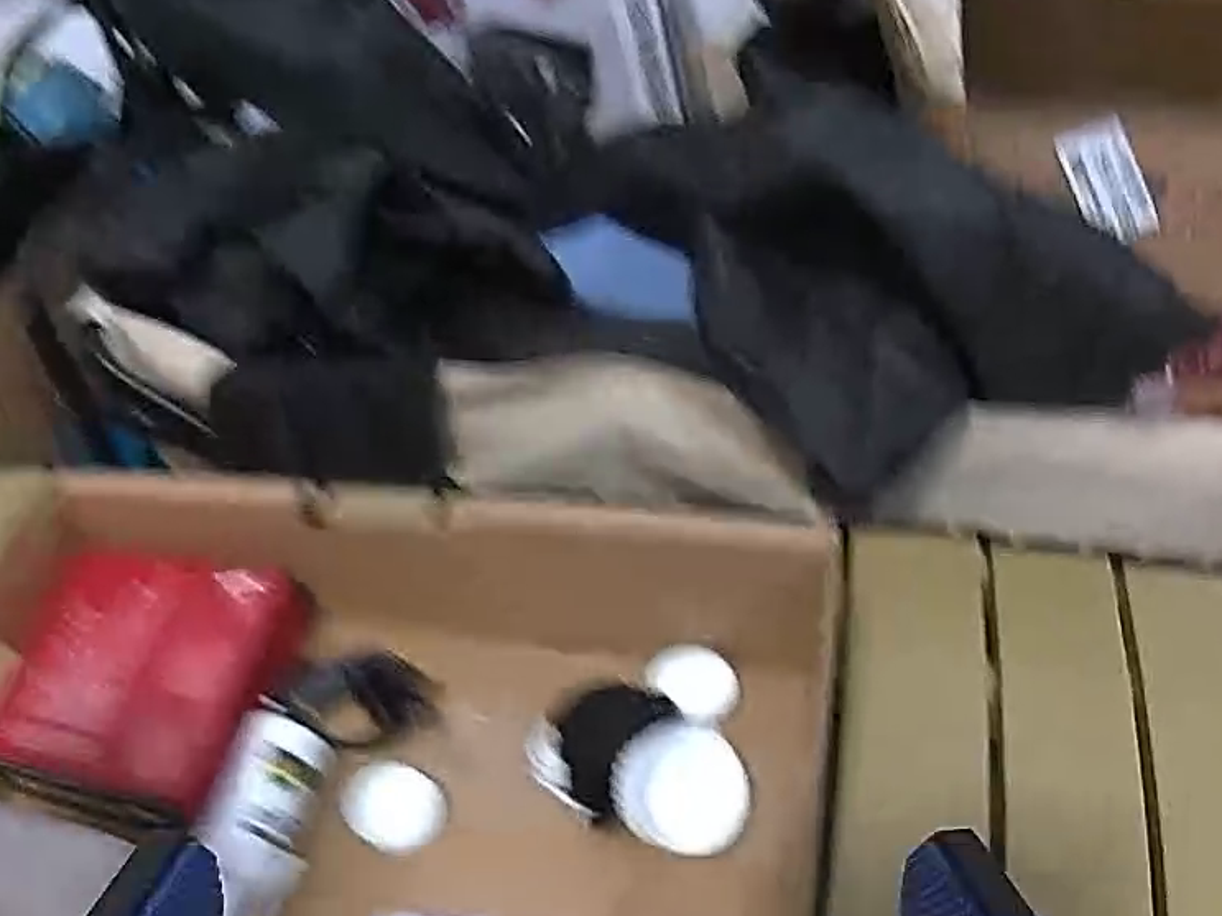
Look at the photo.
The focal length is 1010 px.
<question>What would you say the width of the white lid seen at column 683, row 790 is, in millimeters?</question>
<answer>44 millimeters</answer>
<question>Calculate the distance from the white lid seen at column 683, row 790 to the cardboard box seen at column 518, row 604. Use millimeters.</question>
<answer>98 millimeters</answer>
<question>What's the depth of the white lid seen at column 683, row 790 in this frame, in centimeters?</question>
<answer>30.9 centimeters</answer>
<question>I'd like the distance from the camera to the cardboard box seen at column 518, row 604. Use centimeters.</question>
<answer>37.0 centimeters</answer>
